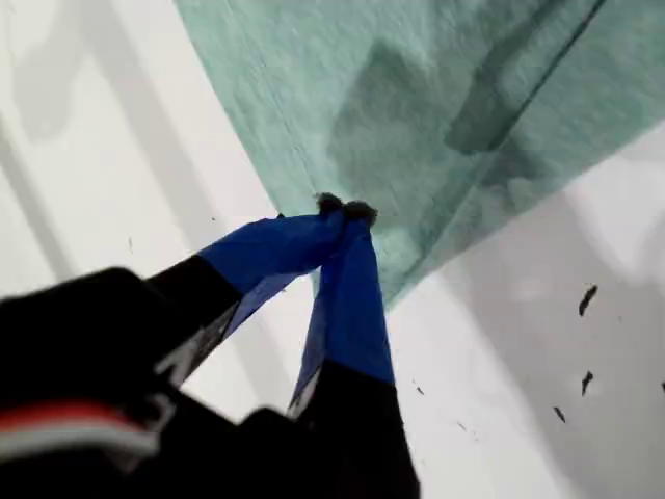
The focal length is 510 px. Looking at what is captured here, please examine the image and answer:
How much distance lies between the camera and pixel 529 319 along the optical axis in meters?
0.19

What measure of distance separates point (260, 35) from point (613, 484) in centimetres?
22.6

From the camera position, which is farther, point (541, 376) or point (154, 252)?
point (154, 252)

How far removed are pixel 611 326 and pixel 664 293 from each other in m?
0.02

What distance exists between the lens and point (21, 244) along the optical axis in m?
0.39

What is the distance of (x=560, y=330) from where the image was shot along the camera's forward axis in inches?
7.33

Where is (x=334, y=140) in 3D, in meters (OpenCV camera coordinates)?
(0.002, -0.046, 0.212)

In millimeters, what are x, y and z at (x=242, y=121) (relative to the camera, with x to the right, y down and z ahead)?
(-40, -59, 234)

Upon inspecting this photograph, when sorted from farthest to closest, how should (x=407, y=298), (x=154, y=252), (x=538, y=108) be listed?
(x=154, y=252)
(x=407, y=298)
(x=538, y=108)

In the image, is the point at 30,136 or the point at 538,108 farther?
the point at 30,136

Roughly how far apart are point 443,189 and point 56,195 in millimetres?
266

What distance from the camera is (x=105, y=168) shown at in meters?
0.30

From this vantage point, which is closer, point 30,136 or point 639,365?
point 639,365

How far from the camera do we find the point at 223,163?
249 mm

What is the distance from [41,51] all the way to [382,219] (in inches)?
8.92

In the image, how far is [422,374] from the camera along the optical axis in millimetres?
229

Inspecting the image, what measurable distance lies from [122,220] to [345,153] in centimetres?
16.7

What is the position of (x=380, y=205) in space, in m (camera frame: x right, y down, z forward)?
(0.021, -0.019, 0.210)

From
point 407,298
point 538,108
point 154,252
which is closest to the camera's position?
point 538,108

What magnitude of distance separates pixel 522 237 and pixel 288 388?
16.0 cm

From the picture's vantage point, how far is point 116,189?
0.991 ft

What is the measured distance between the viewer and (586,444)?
0.20 m

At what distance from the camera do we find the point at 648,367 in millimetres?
173
